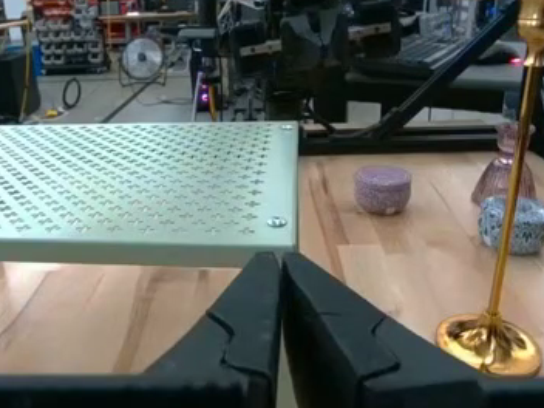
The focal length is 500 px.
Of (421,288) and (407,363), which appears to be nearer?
(407,363)

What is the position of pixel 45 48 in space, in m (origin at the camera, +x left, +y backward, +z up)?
(1.941, -4.096, 1.330)

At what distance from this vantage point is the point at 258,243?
208 mm

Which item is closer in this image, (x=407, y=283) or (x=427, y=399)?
(x=427, y=399)

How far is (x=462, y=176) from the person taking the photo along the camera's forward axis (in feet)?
2.196

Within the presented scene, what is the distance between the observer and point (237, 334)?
6.9cm

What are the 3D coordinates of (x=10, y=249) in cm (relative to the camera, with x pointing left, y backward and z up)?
(11.5, -21.2, -2.0)

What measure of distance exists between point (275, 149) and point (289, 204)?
74mm

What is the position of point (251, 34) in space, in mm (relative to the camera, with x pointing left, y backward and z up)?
(24, -558, 191)

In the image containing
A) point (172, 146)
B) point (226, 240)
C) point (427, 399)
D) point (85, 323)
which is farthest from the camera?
point (85, 323)

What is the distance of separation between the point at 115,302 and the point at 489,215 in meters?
0.357

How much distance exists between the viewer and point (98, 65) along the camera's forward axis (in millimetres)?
4223

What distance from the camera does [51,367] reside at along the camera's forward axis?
1.182ft

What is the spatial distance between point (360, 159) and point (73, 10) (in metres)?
4.068

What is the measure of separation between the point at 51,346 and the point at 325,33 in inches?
15.63

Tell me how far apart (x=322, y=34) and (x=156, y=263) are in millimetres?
389

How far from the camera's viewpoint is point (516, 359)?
337 millimetres

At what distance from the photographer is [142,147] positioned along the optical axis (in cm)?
30.4

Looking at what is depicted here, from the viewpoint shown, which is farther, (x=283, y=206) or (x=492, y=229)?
(x=492, y=229)

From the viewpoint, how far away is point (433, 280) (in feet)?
1.496

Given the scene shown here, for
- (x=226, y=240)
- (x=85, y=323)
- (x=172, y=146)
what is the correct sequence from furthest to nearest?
(x=85, y=323) > (x=172, y=146) > (x=226, y=240)

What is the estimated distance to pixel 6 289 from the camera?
0.443 m
